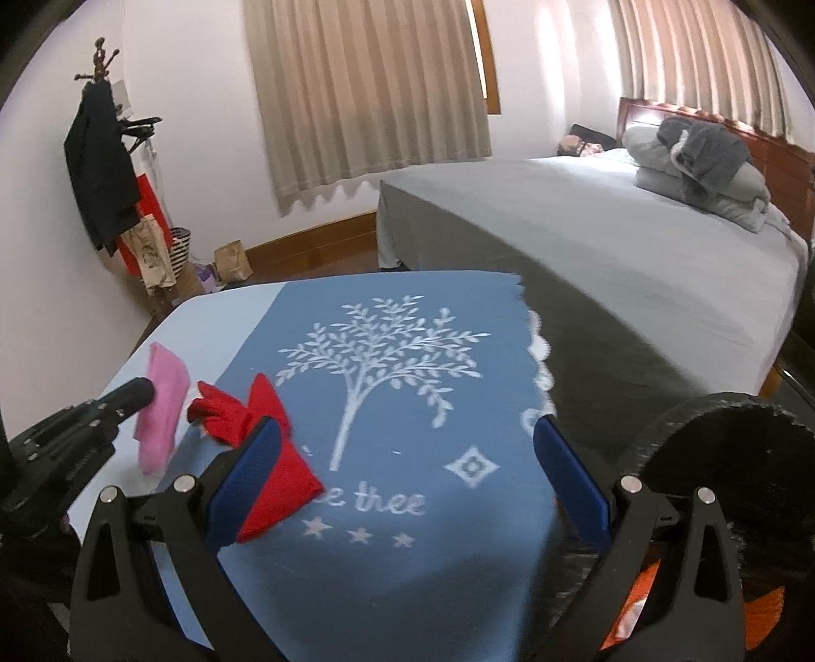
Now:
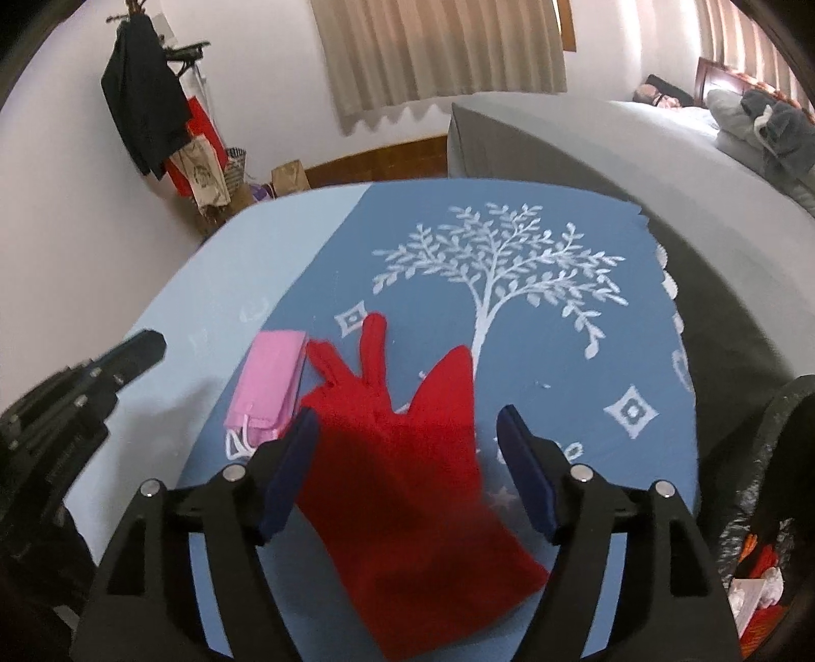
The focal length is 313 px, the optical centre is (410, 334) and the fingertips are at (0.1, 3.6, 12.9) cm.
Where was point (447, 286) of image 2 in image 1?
[330, 378]
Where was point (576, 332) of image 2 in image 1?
[428, 407]
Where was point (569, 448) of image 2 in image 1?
[412, 498]
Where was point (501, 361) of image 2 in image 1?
[365, 437]
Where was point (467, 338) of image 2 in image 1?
[337, 422]
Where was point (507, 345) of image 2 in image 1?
[370, 424]
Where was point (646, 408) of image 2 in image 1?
[486, 463]
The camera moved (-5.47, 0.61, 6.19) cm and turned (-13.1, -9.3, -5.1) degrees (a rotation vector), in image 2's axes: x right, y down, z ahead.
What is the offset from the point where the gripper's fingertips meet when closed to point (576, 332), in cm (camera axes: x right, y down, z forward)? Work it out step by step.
Match in image 1: (428, 407)
Lens distortion: too large to triangulate
Depth ≈ 17.7 cm
Right of the camera ≈ 10.5 cm
Down from the camera ≈ -0.1 cm
Offset = (right, down, depth) − fingertips = (10.5, -0.1, 17.7) − (0.1, 3.6, 12.9) = (10.4, -3.7, 4.8) cm
Between the fingers? no
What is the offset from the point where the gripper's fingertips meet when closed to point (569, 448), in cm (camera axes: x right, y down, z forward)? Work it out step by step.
Match in image 1: (412, 498)
Lens distortion: too large to triangulate
Depth ≈ 13.3 cm
Right of the camera ≈ 7.9 cm
Down from the camera ≈ 5.7 cm
Offset = (right, down, depth) − fingertips = (7.9, 5.7, 13.3) − (0.1, 3.6, 12.9) = (7.8, 2.1, 0.4) cm
Between the fingers? no
